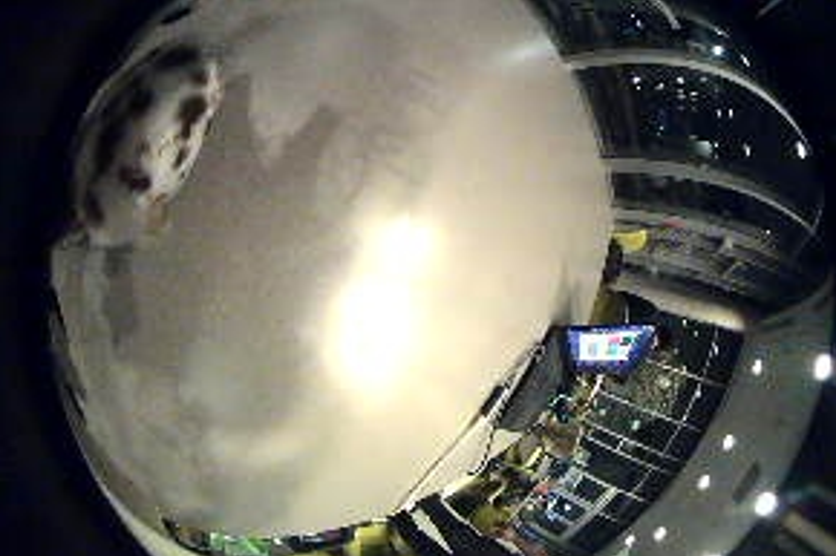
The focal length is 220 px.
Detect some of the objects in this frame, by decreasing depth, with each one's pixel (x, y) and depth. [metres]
yellow chair: [526, 453]; 2.415 m
yellow chair: [627, 240]; 1.633 m
computer monitor: [595, 350]; 0.468 m

